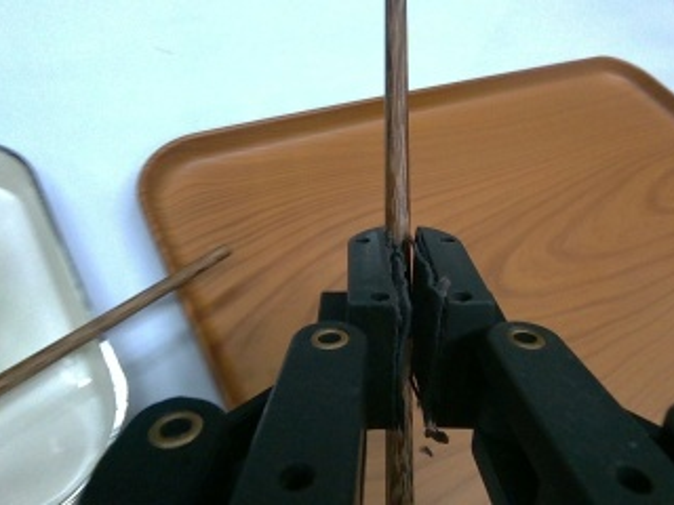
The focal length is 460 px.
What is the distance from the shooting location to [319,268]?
197 millimetres

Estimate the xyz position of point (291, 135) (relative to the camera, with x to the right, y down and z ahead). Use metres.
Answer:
(-0.023, -0.060, 0.238)

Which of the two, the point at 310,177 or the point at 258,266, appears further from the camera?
the point at 310,177

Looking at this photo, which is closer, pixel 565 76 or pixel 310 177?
pixel 310 177

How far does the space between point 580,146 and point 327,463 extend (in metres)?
0.30

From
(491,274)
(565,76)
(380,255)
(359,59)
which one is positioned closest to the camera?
(380,255)

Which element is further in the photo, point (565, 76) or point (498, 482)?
point (565, 76)

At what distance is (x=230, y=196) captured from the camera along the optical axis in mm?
210

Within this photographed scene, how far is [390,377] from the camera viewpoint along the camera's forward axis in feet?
0.27

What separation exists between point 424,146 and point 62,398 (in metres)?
0.20

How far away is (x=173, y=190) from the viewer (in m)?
0.20

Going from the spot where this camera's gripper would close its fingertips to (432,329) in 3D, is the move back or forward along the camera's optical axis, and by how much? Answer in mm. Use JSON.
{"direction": "back", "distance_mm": 32}

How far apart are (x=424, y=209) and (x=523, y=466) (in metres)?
0.17

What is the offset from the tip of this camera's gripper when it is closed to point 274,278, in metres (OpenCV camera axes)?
(-0.040, 0.003, 0.078)

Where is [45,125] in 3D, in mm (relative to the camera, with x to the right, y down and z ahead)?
(-135, -59, 217)

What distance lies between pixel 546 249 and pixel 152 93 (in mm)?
219

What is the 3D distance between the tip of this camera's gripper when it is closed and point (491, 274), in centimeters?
11.6

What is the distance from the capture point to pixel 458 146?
0.26 m

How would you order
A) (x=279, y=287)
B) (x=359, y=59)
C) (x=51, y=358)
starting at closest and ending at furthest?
(x=51, y=358), (x=279, y=287), (x=359, y=59)

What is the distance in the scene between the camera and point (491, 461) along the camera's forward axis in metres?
0.07

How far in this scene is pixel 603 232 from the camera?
0.24 meters

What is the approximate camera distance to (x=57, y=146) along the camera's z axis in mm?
212

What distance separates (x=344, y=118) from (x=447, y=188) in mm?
68

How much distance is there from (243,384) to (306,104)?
0.541ft

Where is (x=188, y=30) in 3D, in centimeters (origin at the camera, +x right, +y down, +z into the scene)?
(-8.9, -13.5, 28.0)

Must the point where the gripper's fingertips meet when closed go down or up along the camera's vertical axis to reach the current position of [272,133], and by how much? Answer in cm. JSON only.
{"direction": "up", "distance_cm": 6.8}

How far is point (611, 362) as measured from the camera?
0.20 metres
